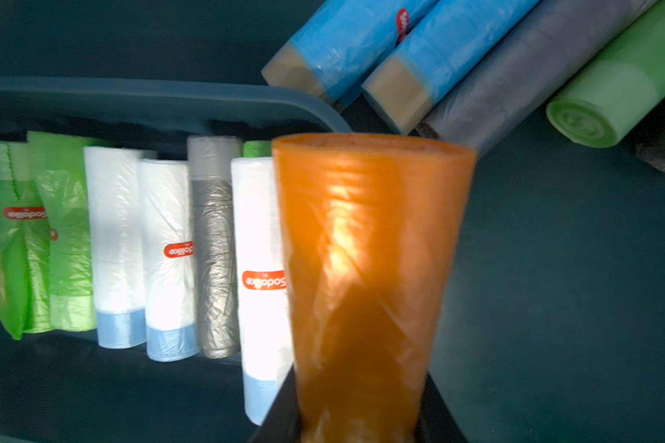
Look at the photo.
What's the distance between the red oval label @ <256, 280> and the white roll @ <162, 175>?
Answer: 11.0 cm.
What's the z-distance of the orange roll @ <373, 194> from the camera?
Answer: 5.1 cm.
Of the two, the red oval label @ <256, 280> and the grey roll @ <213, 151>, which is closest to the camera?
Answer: The red oval label.
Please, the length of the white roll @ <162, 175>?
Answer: 14.4 cm.
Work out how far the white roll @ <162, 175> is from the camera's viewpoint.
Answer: 18.3 cm.
